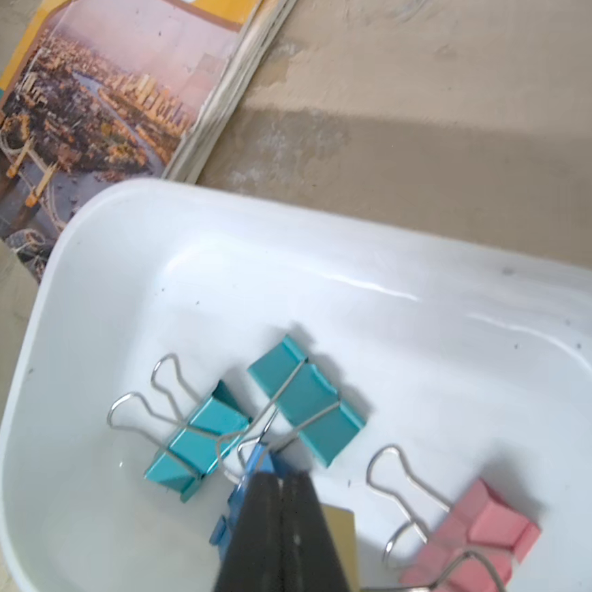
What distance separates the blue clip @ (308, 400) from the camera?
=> about 0.21 m
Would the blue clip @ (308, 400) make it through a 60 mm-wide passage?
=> yes
